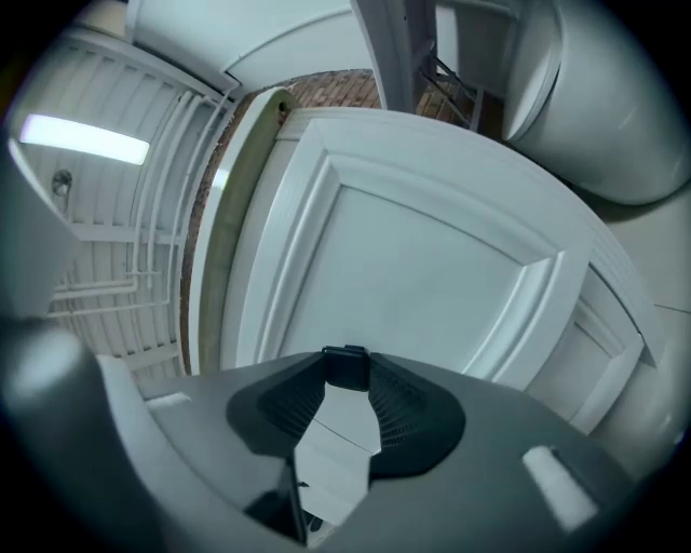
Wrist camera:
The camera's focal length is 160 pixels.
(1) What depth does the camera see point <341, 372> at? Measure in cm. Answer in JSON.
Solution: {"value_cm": 11.1}
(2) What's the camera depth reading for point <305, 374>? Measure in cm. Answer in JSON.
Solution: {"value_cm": 8.7}
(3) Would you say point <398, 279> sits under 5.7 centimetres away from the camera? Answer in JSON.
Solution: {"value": false}
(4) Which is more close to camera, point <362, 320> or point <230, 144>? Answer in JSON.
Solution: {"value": "point <362, 320>"}
